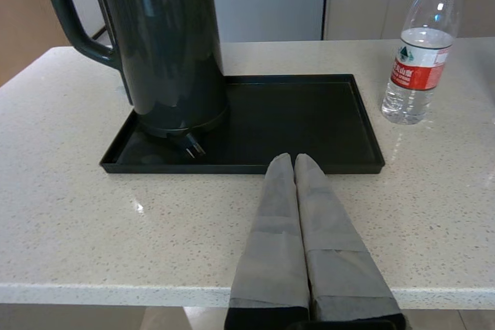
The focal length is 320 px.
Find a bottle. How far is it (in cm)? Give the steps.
Position in the image: (430, 30)
Opposite edges: (397, 50), (443, 65)
Span in pixels = sqrt((443 - 397)^2 + (65 - 50)^2) = 48 px
Actual span ≈ 5.9 cm
Distance from the camera = focal length * actual span / span in pixels = 320 * 5.9 / 48 = 39.3 cm
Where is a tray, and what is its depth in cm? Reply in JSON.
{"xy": [299, 114], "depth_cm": 49.5}
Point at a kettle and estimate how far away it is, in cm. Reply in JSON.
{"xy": [163, 55], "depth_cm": 38.2}
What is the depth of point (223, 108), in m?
0.481
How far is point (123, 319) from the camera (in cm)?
100.2
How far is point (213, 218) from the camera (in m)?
0.358
